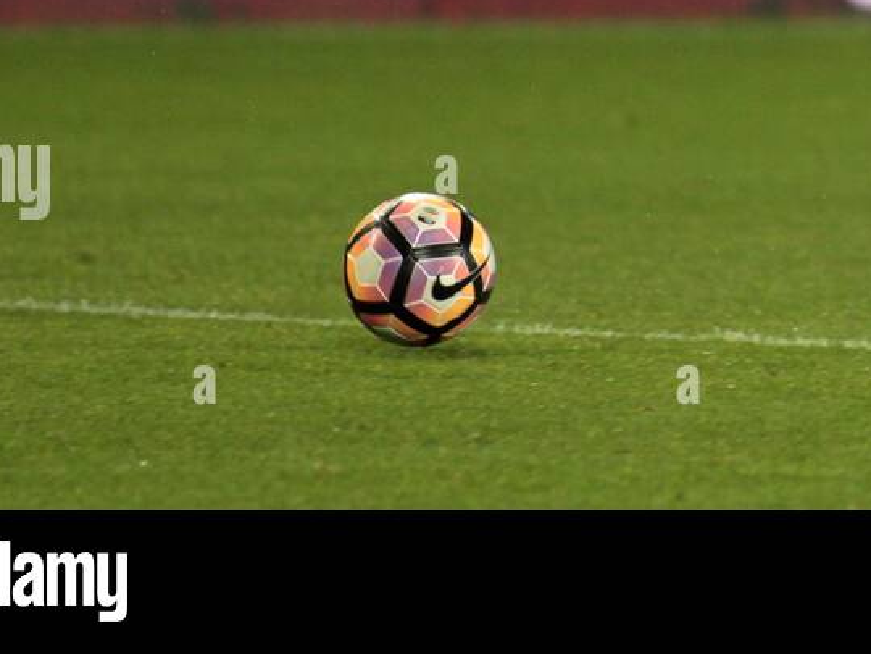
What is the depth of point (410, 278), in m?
7.06
